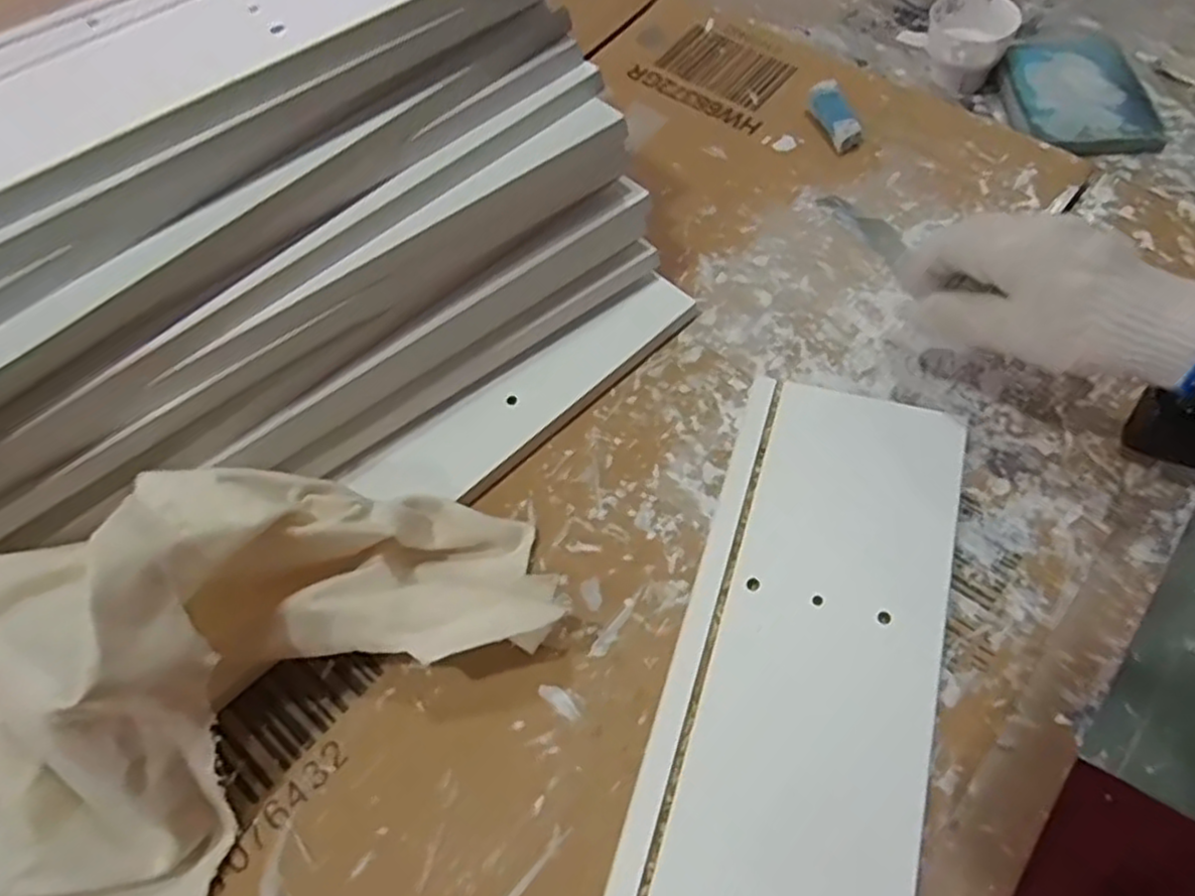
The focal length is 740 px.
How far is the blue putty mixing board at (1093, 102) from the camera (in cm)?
55.0
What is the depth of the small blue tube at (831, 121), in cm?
53.7
